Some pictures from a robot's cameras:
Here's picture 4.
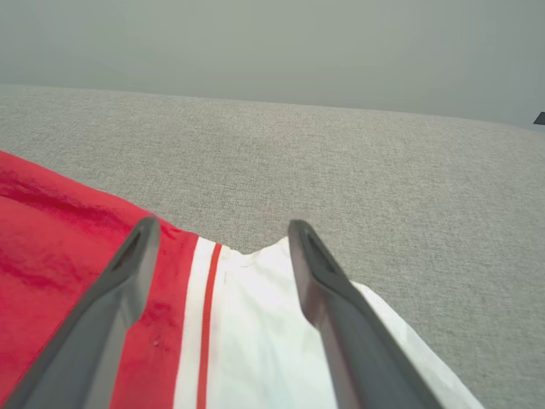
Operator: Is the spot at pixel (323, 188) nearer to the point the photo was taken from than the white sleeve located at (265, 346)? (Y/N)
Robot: N
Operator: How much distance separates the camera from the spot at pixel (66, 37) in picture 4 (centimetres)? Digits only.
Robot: 49.1
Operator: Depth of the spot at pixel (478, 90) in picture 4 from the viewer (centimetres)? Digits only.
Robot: 52.1
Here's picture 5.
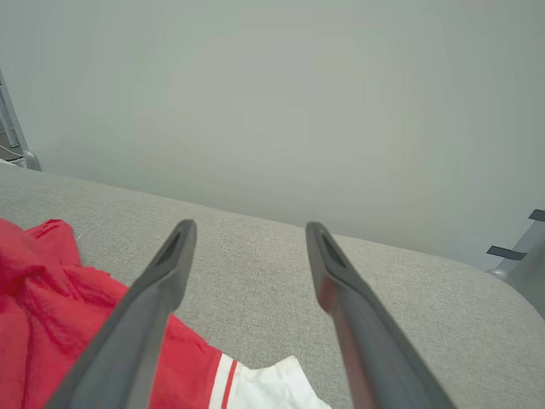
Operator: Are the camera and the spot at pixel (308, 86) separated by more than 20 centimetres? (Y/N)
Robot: Y
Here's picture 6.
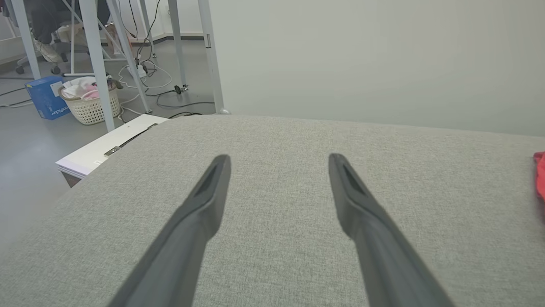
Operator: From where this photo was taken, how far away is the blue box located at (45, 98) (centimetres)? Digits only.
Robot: 123.5
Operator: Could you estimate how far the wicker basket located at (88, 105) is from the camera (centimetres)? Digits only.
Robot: 116.1
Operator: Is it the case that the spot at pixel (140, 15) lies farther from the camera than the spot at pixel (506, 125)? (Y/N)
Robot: Y
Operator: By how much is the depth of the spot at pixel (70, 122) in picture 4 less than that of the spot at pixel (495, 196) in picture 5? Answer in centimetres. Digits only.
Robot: 25.8
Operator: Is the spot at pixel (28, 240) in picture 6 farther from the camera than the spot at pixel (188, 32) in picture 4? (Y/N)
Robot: N
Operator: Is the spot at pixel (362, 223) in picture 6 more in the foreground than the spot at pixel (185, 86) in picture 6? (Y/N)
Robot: Y
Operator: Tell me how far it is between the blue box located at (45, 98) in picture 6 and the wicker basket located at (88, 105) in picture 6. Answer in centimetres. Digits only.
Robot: 31.2
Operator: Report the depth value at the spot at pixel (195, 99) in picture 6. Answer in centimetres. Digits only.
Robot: 147.2
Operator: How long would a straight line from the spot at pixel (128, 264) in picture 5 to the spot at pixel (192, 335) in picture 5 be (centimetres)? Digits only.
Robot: 11.9
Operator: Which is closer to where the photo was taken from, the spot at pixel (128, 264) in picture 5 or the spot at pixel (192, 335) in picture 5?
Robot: spot at pixel (192, 335) in picture 5
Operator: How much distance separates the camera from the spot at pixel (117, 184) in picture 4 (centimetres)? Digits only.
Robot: 21.3
